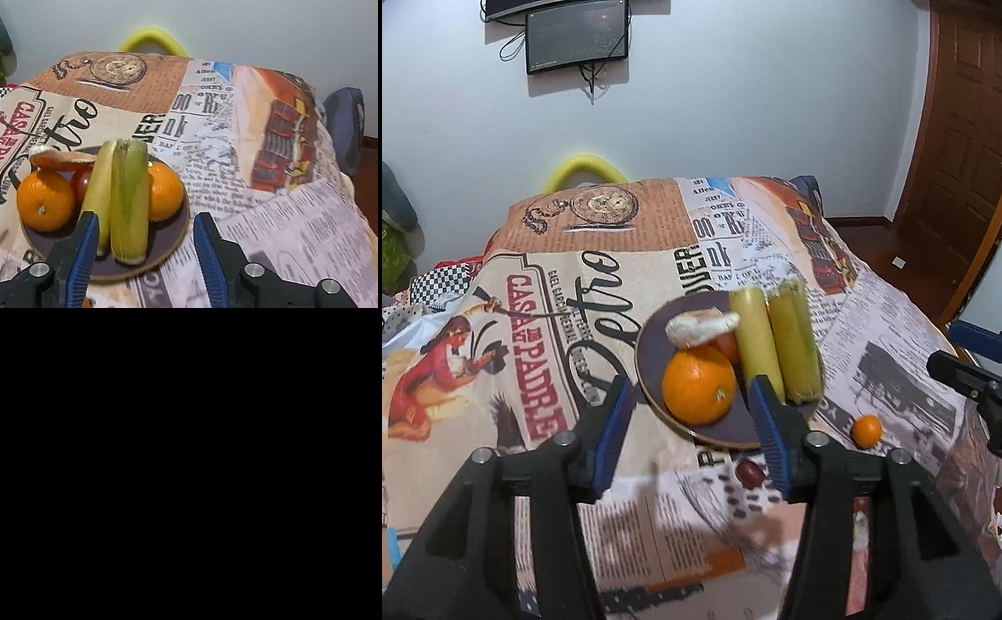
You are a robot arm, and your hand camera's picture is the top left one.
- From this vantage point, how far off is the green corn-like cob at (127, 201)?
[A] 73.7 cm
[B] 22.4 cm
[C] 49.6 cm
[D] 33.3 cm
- [B] 22.4 cm
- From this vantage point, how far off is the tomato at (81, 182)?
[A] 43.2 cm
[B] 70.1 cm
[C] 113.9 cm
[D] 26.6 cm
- [D] 26.6 cm
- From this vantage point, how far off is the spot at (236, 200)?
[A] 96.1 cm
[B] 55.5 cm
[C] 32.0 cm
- [C] 32.0 cm
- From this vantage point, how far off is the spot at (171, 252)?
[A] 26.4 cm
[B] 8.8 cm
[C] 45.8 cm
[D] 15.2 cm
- [A] 26.4 cm
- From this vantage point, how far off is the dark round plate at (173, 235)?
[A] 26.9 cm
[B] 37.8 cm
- [A] 26.9 cm
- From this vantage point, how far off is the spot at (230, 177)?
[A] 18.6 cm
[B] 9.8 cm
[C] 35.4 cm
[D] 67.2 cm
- [C] 35.4 cm
